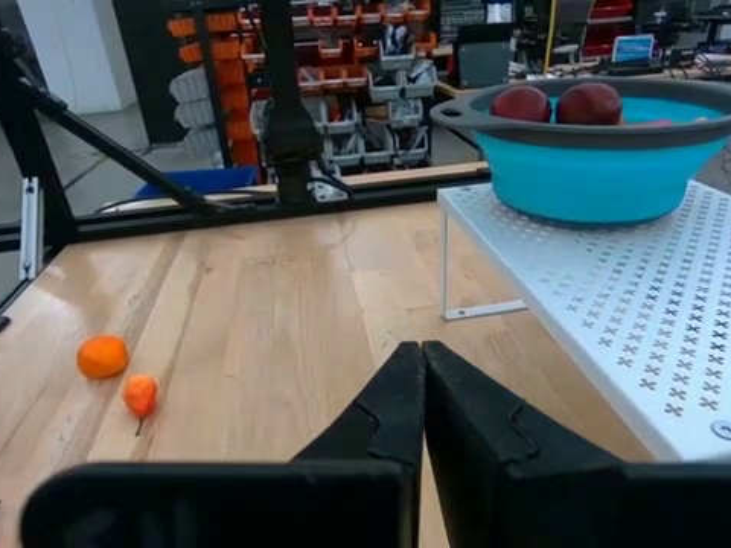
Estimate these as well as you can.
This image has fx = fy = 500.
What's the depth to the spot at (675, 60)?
260 centimeters
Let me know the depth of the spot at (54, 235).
74 centimeters
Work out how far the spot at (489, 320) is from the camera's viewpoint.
51 centimeters
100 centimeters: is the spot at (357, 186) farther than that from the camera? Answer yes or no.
no
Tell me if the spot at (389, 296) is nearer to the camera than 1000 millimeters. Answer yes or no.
yes
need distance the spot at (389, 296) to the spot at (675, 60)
285 centimeters
